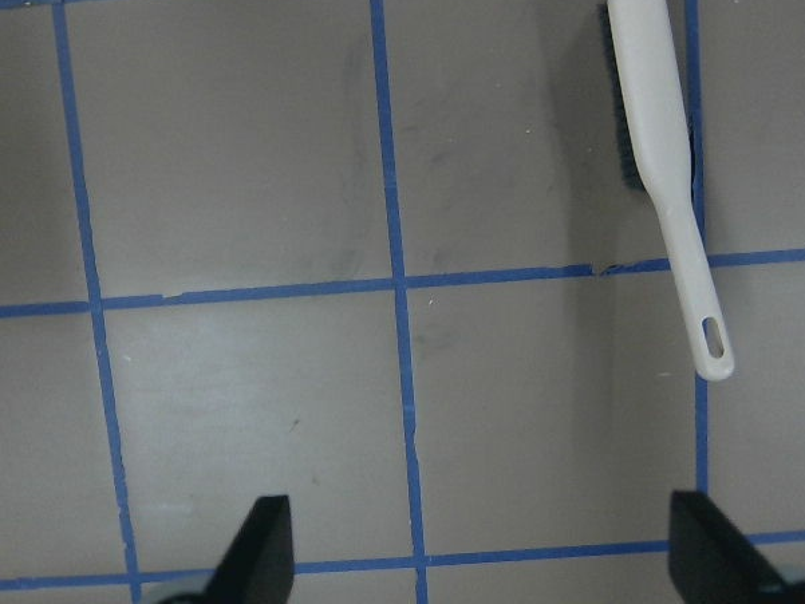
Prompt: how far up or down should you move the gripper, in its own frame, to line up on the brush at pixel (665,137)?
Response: Up 133 millimetres.

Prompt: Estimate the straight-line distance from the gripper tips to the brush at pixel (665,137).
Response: 339 millimetres.

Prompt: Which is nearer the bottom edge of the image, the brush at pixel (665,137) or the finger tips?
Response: The finger tips.

